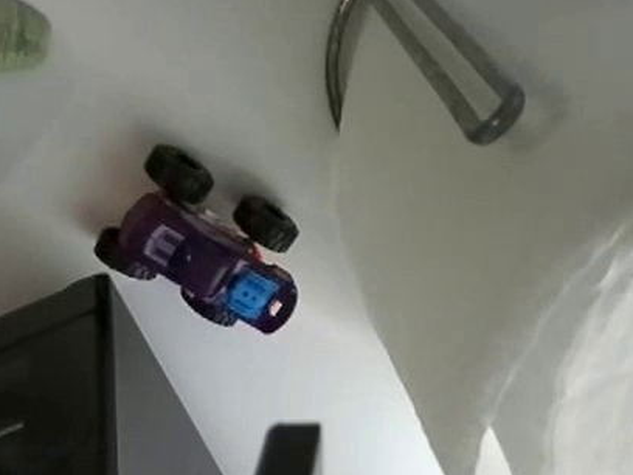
I want the one farther from the camera, pixel <337, 90> or pixel <422, 8>.
Answer: pixel <337, 90>
I want the one farther from the camera, pixel <101, 106> or pixel <627, 410>.
Answer: pixel <101, 106>
I want the one farther from the camera, pixel <118, 56> or pixel <591, 398>.
Answer: pixel <118, 56>
Find the distance between pixel <546, 432> and pixel <591, 398>. Use centimeters. Just the number.
Answer: 1.1
From the camera, how far is pixel <546, 432> in centimeters? Just the number.
Answer: 21.2
Now find how far pixel <118, 56> is from pixel <627, 410>. Use centimeters. Just the number.
Answer: 30.4
how far is it pixel <337, 90> to pixel <422, 8>
Use centimeters. Just the number.
Answer: 11.5
